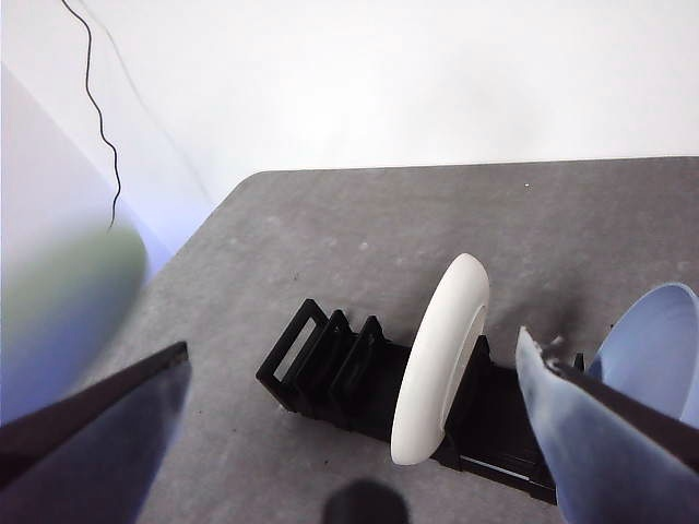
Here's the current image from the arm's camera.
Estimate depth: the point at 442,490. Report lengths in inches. 2.7
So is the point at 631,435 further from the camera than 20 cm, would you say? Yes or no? No
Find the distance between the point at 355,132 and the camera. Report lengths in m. 0.888
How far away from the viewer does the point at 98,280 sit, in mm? 1383
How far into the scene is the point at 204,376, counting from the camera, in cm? 71.5
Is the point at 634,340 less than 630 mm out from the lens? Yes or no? Yes
